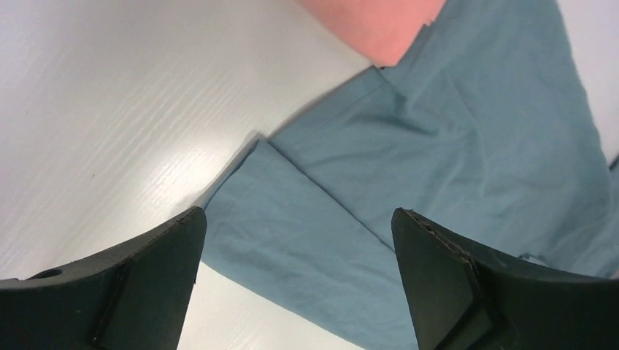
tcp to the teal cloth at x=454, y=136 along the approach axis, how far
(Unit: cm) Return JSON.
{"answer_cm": 14.0}
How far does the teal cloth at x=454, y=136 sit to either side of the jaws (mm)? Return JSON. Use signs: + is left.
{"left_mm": -143}
